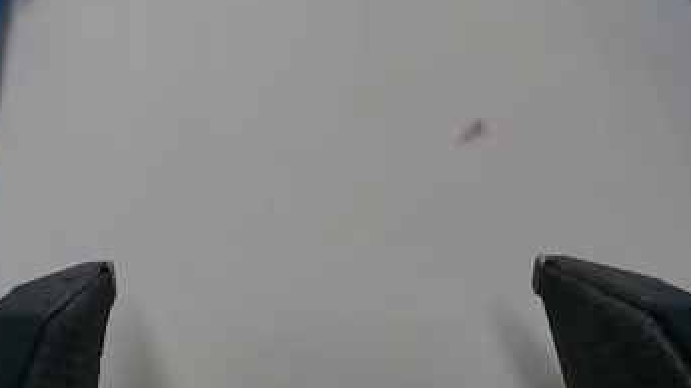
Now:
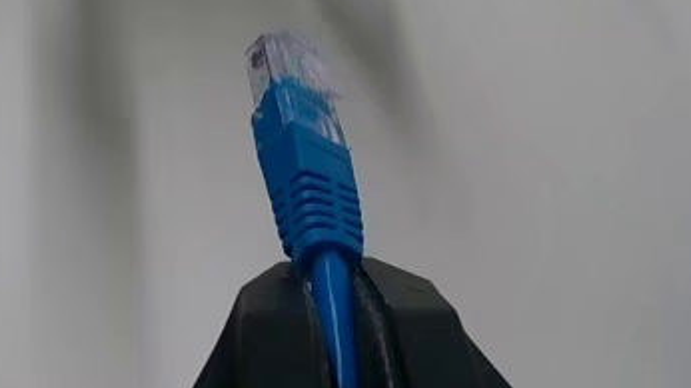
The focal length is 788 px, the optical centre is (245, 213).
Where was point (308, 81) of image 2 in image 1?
moved
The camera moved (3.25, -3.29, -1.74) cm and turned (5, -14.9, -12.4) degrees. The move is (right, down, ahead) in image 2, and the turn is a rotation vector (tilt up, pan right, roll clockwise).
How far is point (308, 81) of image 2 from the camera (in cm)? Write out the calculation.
Same point in image 1: it moved, so can't triangulate
Estimated depth ≈ 11.3 cm
